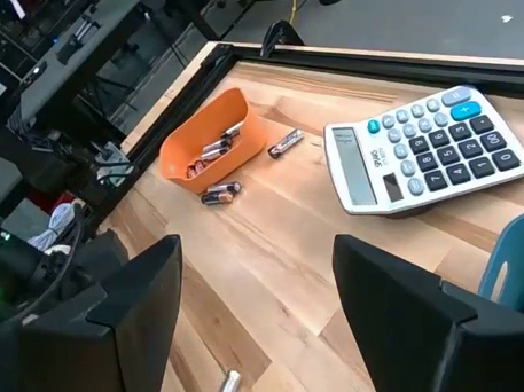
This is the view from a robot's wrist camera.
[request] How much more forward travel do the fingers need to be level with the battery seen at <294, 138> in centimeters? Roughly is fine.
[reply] 37cm
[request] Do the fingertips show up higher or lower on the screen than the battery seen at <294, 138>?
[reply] Lower
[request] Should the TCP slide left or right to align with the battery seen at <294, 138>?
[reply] Right
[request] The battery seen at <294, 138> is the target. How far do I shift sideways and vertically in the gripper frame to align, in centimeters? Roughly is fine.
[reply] Right: 7cm; down: 5cm
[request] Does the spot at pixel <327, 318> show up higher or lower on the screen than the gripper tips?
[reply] Lower
